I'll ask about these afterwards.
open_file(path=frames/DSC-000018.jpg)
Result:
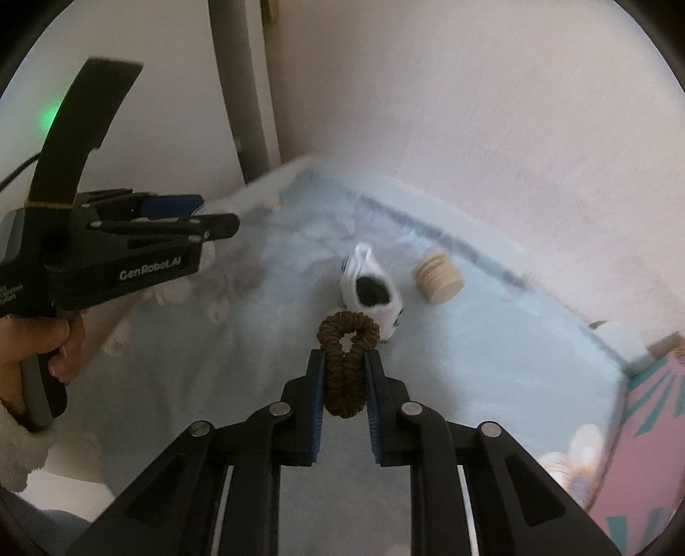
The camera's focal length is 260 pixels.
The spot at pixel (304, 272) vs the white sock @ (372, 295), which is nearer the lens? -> The white sock @ (372, 295).
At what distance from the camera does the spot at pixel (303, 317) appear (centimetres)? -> 17.4 cm.
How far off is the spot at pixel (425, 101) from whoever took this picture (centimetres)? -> 14.5 cm.
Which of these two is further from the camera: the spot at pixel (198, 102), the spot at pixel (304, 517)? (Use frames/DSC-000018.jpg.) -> The spot at pixel (198, 102).
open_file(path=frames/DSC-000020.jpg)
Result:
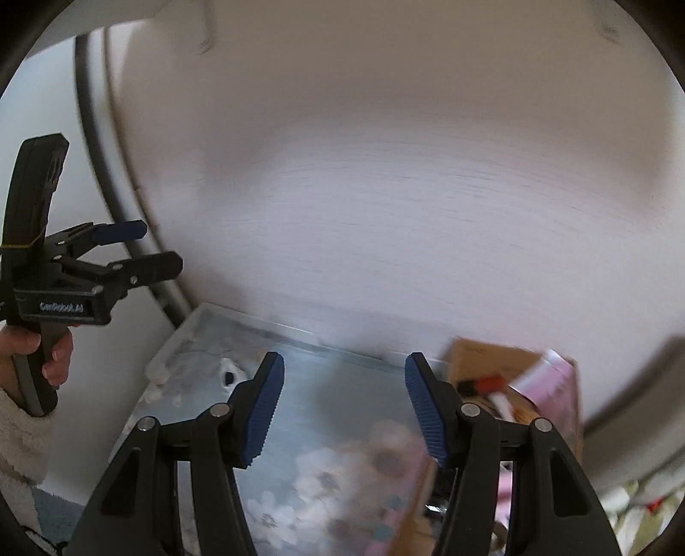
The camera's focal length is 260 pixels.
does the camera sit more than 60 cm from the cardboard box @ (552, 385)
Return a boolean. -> False
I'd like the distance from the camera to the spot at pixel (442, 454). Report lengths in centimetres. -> 6.5 cm.
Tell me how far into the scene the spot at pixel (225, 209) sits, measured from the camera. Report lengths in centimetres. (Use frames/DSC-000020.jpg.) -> 27.0 cm.
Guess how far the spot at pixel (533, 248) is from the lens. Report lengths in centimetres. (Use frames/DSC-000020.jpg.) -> 18.9 cm.
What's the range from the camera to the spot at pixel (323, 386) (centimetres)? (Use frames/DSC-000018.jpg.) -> 9.3 cm.
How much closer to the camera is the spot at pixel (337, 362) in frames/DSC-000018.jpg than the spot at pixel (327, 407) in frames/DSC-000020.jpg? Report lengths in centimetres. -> 20.9 cm.
